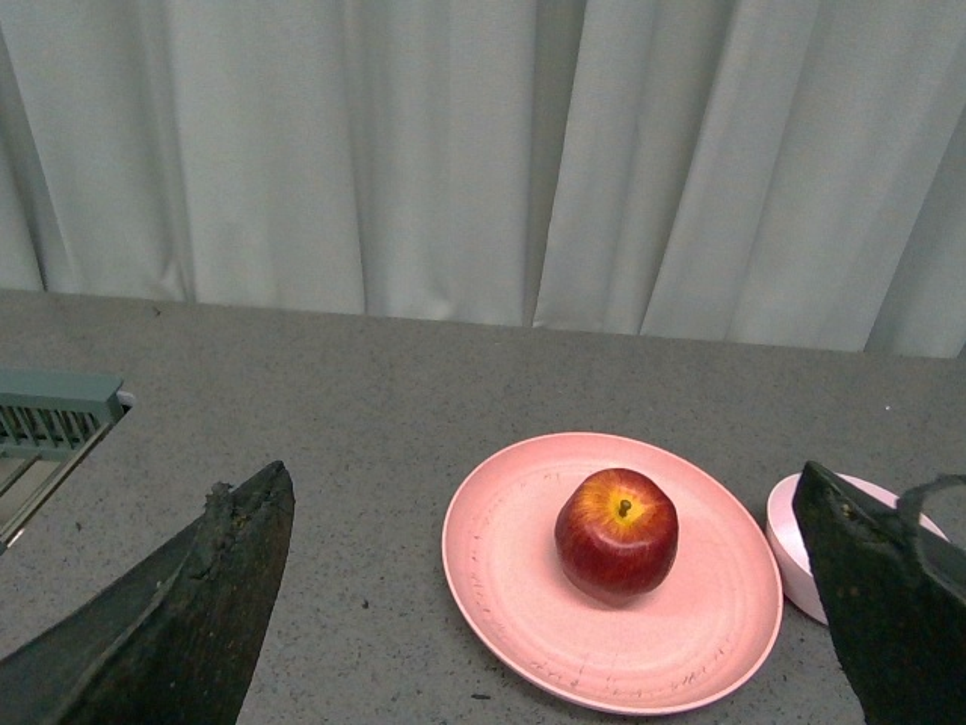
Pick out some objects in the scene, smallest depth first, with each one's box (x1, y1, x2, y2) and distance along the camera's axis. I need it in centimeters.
- red apple: [554, 468, 679, 604]; 36.9 cm
- pink plate: [442, 432, 782, 714]; 38.0 cm
- gray dish rack: [0, 369, 133, 553]; 59.3 cm
- white curtain: [0, 0, 966, 356]; 60.1 cm

